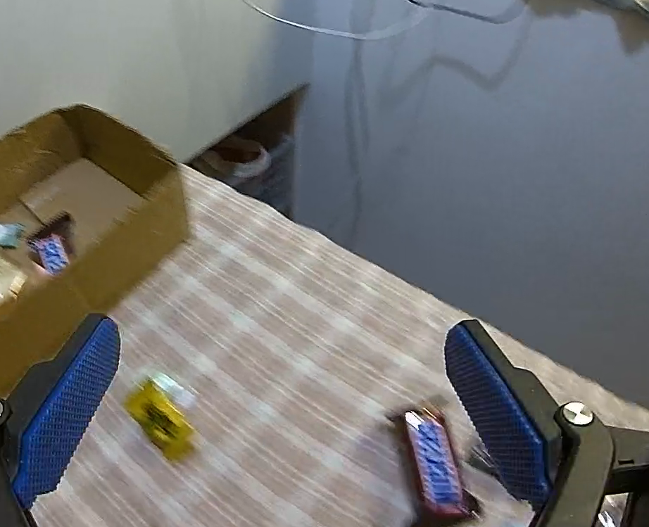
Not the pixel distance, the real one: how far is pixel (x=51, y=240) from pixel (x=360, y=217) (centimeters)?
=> 67.9 centimeters
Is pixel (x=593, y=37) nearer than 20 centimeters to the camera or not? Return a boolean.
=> False
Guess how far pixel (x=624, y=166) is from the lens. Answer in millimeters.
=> 505 millimeters
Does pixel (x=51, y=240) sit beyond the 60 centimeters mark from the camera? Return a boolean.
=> False
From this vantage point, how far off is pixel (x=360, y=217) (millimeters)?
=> 884 millimeters
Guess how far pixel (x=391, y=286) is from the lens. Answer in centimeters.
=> 29.9 centimeters
